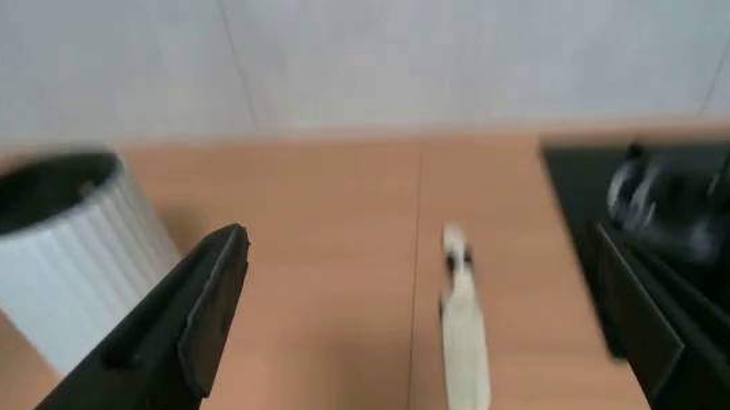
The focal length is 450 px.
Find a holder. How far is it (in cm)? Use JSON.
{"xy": [51, 260], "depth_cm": 32.9}
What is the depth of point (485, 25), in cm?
70.0
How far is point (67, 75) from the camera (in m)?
0.807
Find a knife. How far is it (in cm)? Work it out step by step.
Pixel: (462, 340)
Edges: (442, 333), (485, 330)
Span in pixels = sqrt((485 - 442)^2 + (333 - 330)^2) = 43 px
Physical span: about 4.3 cm
Depth = focal length * physical span / span in pixels = 450 * 4.3 / 43 = 45.0 cm
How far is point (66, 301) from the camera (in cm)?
34.9
